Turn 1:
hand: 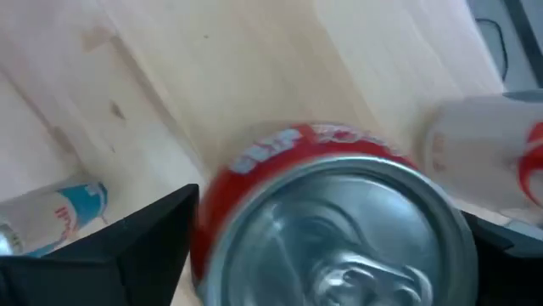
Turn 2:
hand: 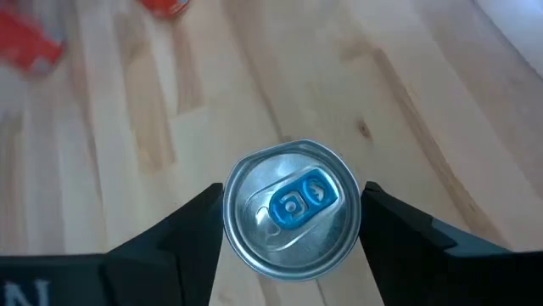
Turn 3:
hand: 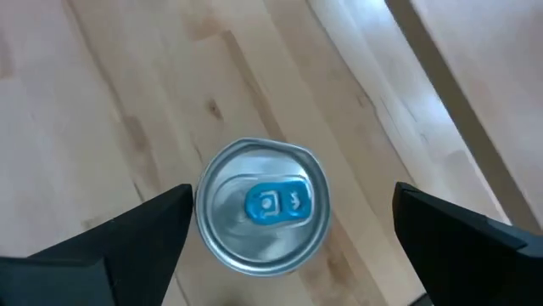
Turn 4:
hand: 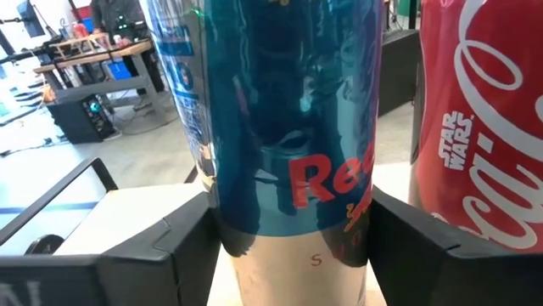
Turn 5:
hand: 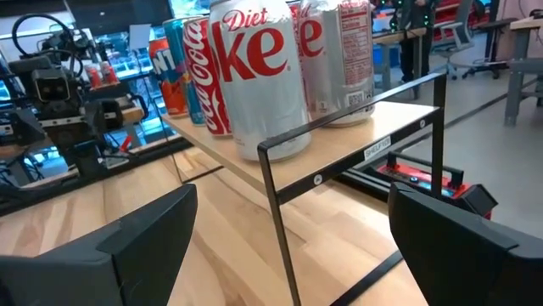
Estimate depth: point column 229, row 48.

20.1 cm

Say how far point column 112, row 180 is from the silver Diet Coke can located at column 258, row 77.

59.8 cm

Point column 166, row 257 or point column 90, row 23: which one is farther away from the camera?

point column 90, row 23

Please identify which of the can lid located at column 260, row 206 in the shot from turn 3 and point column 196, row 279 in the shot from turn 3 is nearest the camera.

the can lid located at column 260, row 206 in the shot from turn 3

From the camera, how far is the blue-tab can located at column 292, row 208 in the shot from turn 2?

9.7 cm

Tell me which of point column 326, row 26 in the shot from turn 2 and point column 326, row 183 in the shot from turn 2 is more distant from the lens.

point column 326, row 26 in the shot from turn 2

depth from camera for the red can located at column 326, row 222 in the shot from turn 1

7.2 cm

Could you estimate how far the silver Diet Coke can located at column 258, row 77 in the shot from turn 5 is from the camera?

20.6 cm

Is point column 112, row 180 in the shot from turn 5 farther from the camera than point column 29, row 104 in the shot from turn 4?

no

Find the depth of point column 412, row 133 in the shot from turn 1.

18.4 cm

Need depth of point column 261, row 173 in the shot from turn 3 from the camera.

11.4 cm

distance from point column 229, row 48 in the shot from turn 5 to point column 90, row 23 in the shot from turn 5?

349.1 cm

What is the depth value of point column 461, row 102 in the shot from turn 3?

12.1 cm

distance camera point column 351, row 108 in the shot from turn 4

6.3 cm

